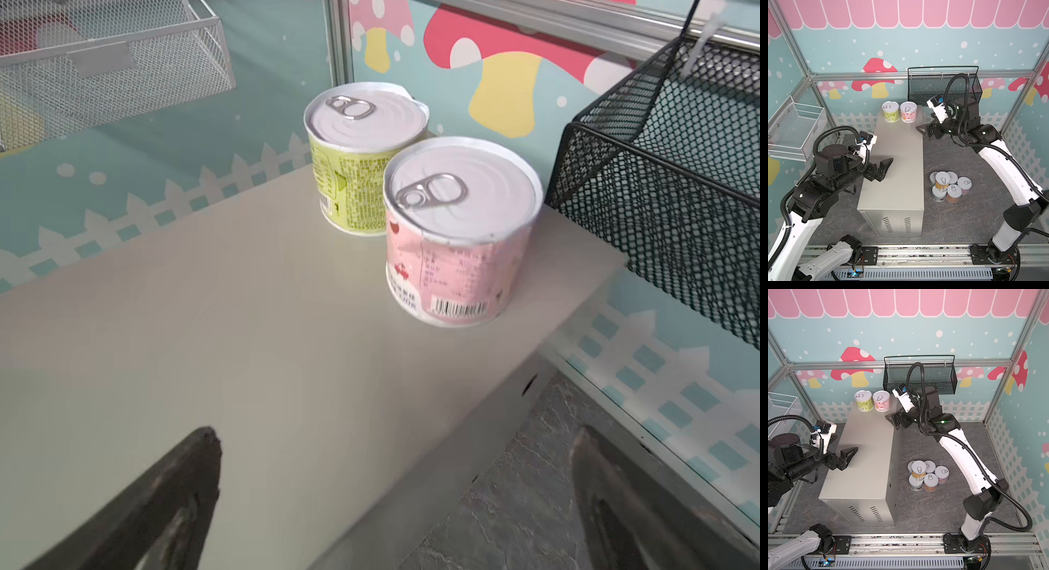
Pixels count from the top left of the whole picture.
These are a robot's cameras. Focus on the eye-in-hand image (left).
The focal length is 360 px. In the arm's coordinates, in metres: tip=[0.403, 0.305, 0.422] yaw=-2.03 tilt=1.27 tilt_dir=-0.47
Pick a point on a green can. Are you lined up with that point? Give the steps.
Green can: at (362, 159)
Spot straight below the gripper: (385, 514)
Error right in the image ≈ -0.015 m
Error up in the image ≈ 0.137 m
Image right, in the arm's axes = (cos(yaw), sin(yaw)) = (cos(-2.03), sin(-2.03)) = (-0.443, -0.896)
Image up, in the arm's axes = (-sin(yaw), cos(yaw)) = (0.896, -0.443)
Move = error right × image right + error up × image up = -0.015 × (-0.443, -0.896) + 0.137 × (0.896, -0.443) = (0.129, -0.047) m
New position = tip + move = (0.403, 0.305) + (0.129, -0.047) = (0.532, 0.258) m
Distance to move = √(0.129² + (-0.047)²) = 0.137 m
Lined up (within 0.02 m)? 0.137 ≥ 0.02, so no
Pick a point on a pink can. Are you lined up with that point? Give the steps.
Pink can: at (461, 231)
Spot straight below the gripper: (385, 514)
Error right in the image ≈ 0.030 m
Error up in the image ≈ 0.081 m
Image right, in the arm's axes = (cos(yaw), sin(yaw)) = (cos(-2.03), sin(-2.03)) = (-0.443, -0.896)
Image up, in the arm's axes = (-sin(yaw), cos(yaw)) = (0.896, -0.443)
Move = error right × image right + error up × image up = 0.030 × (-0.443, -0.896) + 0.081 × (0.896, -0.443) = (0.059, -0.063) m
New position = tip + move = (0.403, 0.305) + (0.059, -0.063) = (0.462, 0.242) m
Distance to move = √(0.059² + (-0.063)²) = 0.086 m
Lined up (within 0.02 m)? 0.086 ≥ 0.02, so no
